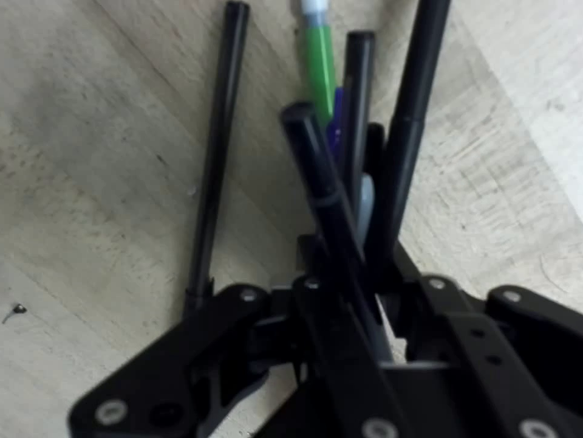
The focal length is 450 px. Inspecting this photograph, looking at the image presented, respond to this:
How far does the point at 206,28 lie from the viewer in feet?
0.471

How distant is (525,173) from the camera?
168mm

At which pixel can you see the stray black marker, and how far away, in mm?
(217, 151), 153 mm

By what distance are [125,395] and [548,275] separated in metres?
0.171

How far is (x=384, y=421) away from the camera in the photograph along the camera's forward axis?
7.2 cm

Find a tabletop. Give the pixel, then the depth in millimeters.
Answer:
[59,213], 167 millimeters

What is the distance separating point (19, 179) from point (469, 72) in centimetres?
16.4

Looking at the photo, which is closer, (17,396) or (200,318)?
(200,318)

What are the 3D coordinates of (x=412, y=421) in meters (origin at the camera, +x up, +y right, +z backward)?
(-0.037, 0.022, -0.083)

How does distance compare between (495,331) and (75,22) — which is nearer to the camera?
(495,331)

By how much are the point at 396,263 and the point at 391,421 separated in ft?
0.270

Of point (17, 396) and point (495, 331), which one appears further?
point (17, 396)

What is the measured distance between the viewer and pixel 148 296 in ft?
0.601

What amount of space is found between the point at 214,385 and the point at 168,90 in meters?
0.097

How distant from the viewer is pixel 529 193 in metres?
0.171

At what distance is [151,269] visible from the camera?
0.178 meters

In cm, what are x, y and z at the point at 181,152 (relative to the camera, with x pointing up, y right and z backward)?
(2.4, -4.0, -15.9)

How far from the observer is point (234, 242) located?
17.5 centimetres

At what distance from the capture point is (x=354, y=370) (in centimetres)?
8.6
